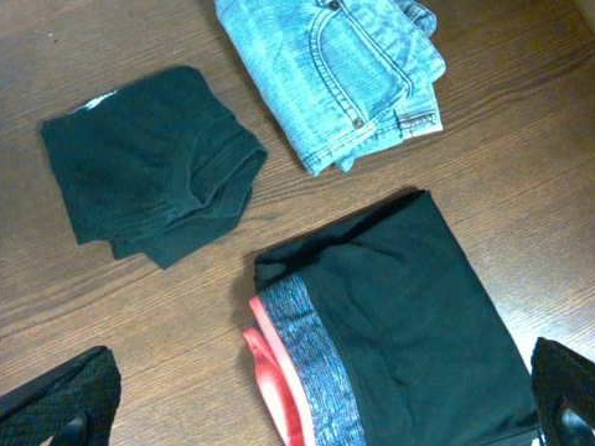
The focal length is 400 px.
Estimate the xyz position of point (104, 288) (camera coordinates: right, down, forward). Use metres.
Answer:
(-0.168, 0.057, 0.354)

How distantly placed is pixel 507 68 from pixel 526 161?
0.098 metres

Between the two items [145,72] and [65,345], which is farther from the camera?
[145,72]

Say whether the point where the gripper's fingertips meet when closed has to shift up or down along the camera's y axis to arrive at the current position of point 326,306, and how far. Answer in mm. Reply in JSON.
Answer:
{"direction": "down", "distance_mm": 32}

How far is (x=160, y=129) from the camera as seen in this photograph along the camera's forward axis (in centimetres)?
34.7

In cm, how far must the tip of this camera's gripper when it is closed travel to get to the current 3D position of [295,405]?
22.6

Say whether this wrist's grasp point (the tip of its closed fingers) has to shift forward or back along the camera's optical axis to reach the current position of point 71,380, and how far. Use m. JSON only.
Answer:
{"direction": "back", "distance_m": 0.019}

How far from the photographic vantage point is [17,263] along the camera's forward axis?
357mm

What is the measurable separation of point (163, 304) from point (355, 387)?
17.6cm

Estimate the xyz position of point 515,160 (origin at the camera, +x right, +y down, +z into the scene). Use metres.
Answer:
(0.208, -0.060, 0.378)

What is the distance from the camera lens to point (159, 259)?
1.146 feet

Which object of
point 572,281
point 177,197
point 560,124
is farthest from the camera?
point 560,124

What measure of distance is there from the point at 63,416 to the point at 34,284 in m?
0.336

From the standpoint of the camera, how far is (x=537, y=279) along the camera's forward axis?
0.358 meters

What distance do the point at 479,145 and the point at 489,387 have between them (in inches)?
8.54

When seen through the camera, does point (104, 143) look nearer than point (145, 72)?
Yes

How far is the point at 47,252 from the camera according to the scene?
0.359 meters

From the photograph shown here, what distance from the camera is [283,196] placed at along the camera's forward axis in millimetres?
370

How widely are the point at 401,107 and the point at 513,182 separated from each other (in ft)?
0.438

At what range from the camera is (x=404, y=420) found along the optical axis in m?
0.306

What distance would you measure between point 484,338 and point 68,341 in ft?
1.155

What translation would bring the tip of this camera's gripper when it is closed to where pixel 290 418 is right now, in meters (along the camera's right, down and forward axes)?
(-0.007, 0.112, 0.207)

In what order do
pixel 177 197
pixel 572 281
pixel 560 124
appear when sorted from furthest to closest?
pixel 560 124
pixel 572 281
pixel 177 197

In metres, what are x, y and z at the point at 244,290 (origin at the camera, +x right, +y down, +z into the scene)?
(-0.046, 0.059, 0.355)

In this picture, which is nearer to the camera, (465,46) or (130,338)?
(130,338)

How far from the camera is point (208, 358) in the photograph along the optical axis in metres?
0.345

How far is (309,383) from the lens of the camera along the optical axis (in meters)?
0.292
